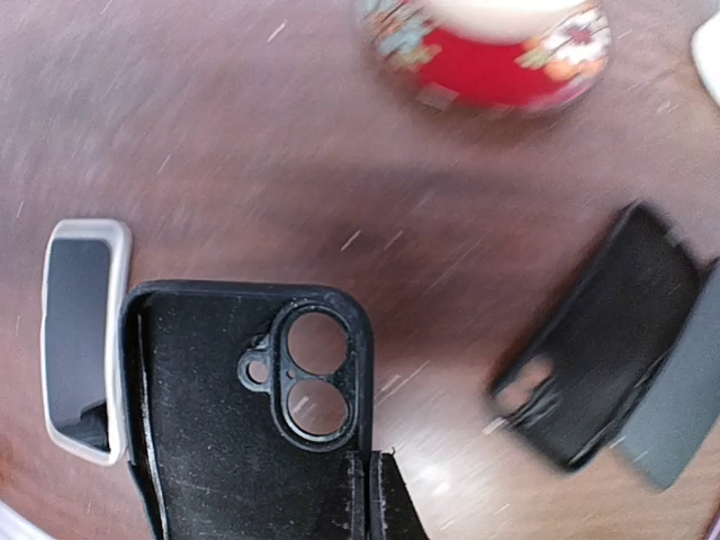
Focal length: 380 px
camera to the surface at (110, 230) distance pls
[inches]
About 7.8 inches.
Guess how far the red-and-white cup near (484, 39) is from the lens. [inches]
About 7.5 inches.
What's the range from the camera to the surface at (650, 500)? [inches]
About 6.4 inches.
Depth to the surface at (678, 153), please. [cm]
About 18.3 centimeters.
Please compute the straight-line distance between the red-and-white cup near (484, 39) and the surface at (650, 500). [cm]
About 30.4 centimeters.
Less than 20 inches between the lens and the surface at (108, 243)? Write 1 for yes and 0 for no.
1
